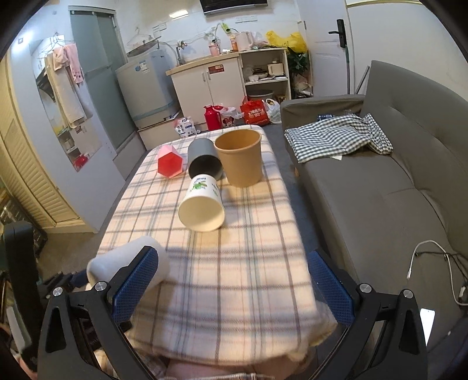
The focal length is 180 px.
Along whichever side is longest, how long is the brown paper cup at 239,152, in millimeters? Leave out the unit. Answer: 118
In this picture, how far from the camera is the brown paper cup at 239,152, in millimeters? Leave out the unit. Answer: 290
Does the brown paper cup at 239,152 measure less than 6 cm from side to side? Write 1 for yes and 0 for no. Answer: 0
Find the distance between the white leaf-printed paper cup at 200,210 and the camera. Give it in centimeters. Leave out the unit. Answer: 27.0
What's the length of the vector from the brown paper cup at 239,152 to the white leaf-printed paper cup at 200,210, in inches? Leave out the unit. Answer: 4.4
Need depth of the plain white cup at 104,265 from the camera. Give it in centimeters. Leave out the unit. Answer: 14.9
